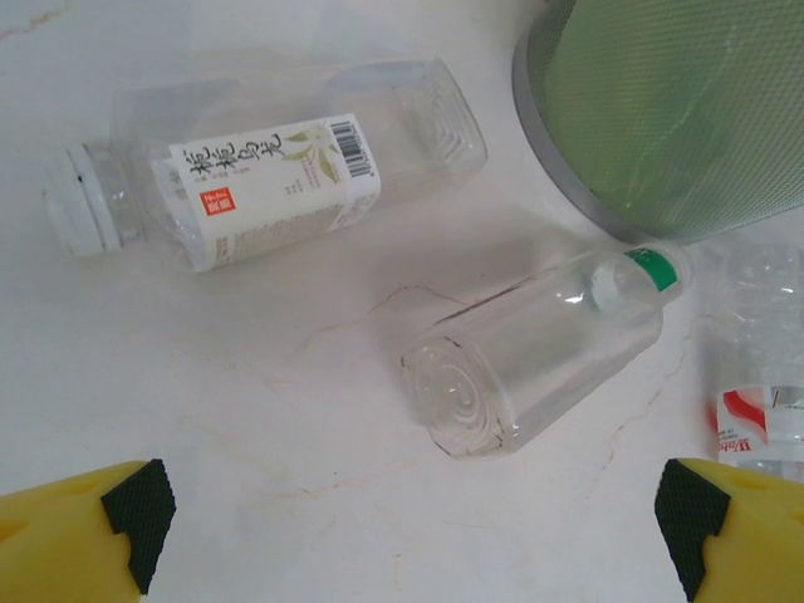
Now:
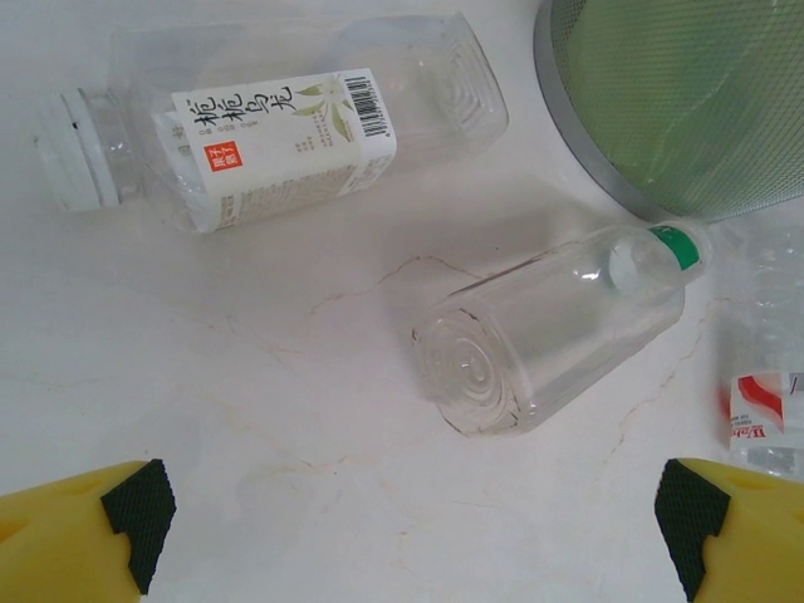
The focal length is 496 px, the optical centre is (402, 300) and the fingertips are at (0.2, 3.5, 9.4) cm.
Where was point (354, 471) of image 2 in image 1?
[349, 496]
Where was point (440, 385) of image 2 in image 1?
[429, 409]
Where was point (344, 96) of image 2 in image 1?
[329, 141]
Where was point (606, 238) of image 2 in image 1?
[585, 263]
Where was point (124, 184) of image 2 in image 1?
[126, 229]
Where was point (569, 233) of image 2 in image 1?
[552, 258]
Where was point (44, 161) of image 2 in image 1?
[51, 212]
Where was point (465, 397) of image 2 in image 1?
[453, 421]
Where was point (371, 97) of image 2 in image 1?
[355, 140]
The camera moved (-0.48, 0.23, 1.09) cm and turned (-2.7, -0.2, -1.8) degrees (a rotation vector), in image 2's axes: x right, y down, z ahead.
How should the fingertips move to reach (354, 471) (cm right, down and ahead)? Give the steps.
Same point in image 1: (349, 496)
Lens distortion: small
Corrected for the turn = (349, 496) rotated by (2.7, 0.2, 1.8) degrees = (346, 468)
Disparity in x = 346 − 354 = -8 px, too small to triangulate
Depth by eye ≈ 21.1 cm
Right of the camera = (x − centre x) × depth / focal length = (354 − 402) × 21.1 / 496 = -2.0 cm
Down from the camera = (y − centre y) × depth / focal length = (471 − 300) × 21.1 / 496 = 7.3 cm
Offset = (right, down, depth) − fingertips = (-2.0, 7.3, 21.1) − (0.2, 3.5, 9.4) = (-2.2, 3.8, 11.7) cm
Between the fingers? no
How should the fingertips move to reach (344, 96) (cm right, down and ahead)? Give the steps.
Same point in image 1: (329, 141)
Lens distortion: small
Corrected for the turn = (329, 141) rotated by (2.7, 0.2, 1.8) degrees = (335, 113)
Disparity in y = 113 − 96 = 17 px
Pixels from centre = 113 − 300 = -187 px
Depth = (focal length × move down − pixels from centre × move ahead) / disparity = (496 × 0.23 − (-187) × 1.09) / 17 = (114.08 − (-203.83)) / 17 = 317.91 / 17 = 18.7 cm
Right of the camera = (x − centre x) × depth / focal length = (344 − 402) × 18.7 / 496 = -2.2 cm
Down from the camera = (y − centre y) × depth / focal length = (96 − 300) × 18.7 / 496 = -7.7 cm
Offset = (right, down, depth) − fingertips = (-2.2, -7.7, 18.7) − (0.2, 3.5, 9.4) = (-2.4, -11.2, 9.3) cm
Between the fingers? no
